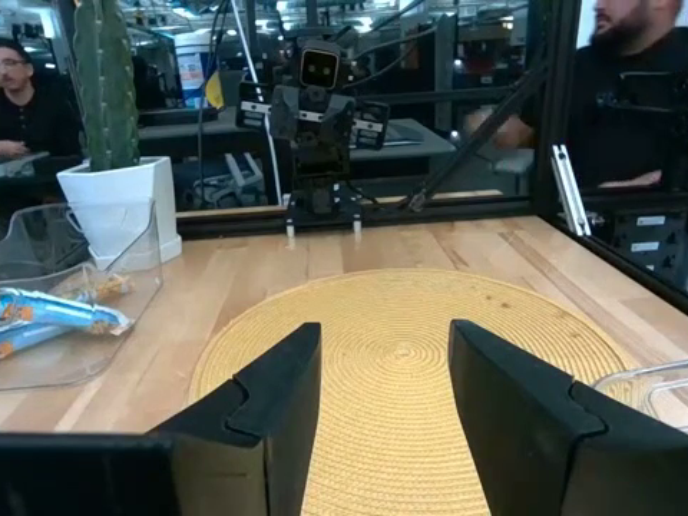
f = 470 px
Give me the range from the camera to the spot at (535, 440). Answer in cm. About 6.9 cm from the camera.
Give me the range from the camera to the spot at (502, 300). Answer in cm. About 50.4 cm from the camera.
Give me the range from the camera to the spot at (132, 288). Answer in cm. About 57.2 cm from the camera.
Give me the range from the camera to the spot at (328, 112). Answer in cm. About 54.4 cm from the camera.
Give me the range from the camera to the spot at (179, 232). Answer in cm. About 79.0 cm from the camera.
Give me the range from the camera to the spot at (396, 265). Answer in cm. About 62.2 cm from the camera.
